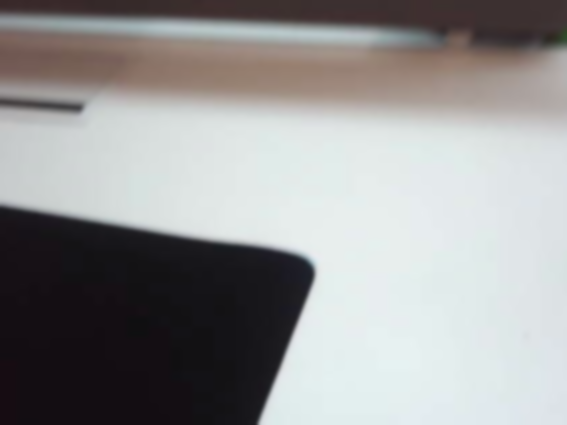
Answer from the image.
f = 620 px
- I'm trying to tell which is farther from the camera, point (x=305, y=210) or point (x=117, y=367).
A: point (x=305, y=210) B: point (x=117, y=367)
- A: point (x=305, y=210)
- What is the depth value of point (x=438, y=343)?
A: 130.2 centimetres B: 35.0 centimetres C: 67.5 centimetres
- B: 35.0 centimetres
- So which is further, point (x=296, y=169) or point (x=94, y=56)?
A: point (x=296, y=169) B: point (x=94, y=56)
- B: point (x=94, y=56)
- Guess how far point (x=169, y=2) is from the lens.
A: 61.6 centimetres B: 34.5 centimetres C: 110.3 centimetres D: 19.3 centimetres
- A: 61.6 centimetres
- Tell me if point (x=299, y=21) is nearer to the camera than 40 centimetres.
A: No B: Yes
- A: No
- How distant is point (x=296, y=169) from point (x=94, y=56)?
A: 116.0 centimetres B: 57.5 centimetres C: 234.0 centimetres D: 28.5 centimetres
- D: 28.5 centimetres
